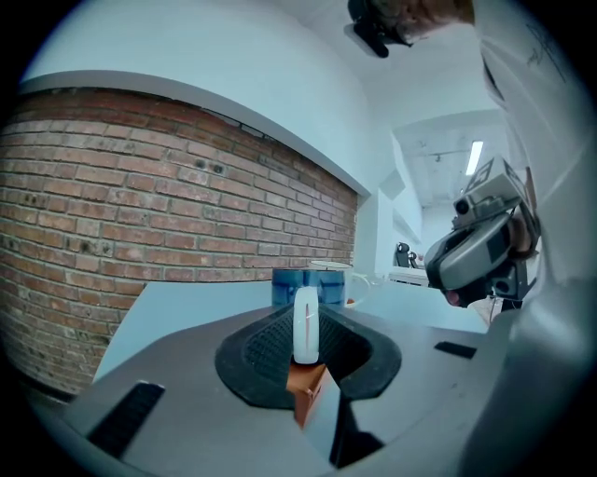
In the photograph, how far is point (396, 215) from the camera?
172.7 cm

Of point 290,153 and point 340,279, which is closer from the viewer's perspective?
point 340,279

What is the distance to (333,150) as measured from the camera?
0.705 meters

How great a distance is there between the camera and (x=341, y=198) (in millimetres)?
1003

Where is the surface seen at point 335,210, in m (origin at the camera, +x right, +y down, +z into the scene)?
(0.235, -0.193, 0.951)

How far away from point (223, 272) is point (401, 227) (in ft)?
9.134

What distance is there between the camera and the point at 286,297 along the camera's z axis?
12.2 cm

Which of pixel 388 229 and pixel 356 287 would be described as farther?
pixel 388 229

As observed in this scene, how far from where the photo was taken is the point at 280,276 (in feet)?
0.427

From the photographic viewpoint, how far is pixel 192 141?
386mm

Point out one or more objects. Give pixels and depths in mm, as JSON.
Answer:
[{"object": "blue cup", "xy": [307, 280], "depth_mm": 122}]

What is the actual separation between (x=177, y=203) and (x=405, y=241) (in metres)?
3.527

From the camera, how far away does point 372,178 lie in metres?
1.060

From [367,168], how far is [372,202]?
283 mm

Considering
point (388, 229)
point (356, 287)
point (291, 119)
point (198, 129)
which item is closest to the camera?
point (198, 129)

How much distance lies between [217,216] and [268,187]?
257 millimetres

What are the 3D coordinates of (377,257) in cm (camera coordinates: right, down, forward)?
(58.9, 15.4, 101.2)

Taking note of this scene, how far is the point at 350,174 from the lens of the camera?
824 millimetres
